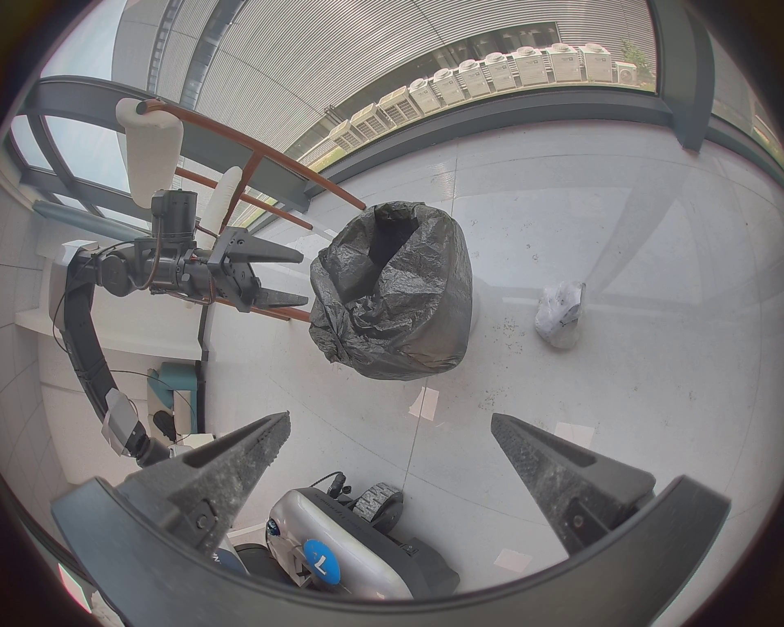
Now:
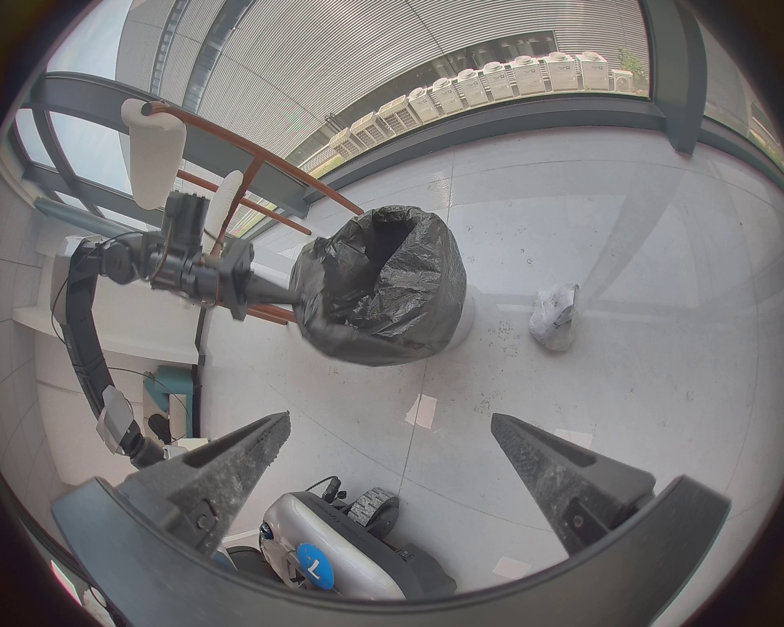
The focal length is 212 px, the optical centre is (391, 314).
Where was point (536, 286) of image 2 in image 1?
[542, 283]
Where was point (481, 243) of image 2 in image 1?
[485, 238]
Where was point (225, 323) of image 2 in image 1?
[227, 318]
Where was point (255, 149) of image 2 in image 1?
[254, 144]
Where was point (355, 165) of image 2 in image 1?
[356, 158]
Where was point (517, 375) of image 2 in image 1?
[521, 372]
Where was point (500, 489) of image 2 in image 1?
[503, 485]
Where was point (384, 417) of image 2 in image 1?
[389, 413]
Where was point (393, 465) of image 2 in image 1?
[397, 460]
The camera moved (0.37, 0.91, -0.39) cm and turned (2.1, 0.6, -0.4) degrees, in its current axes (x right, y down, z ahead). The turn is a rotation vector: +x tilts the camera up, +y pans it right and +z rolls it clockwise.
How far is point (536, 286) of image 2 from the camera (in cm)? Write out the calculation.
Same point in image 1: (542, 283)
Lens distortion: too large to triangulate
Depth ≈ 36.0 cm
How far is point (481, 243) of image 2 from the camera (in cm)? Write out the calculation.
Same point in image 1: (485, 238)
Lens distortion: too large to triangulate
Depth ≈ 44.2 cm
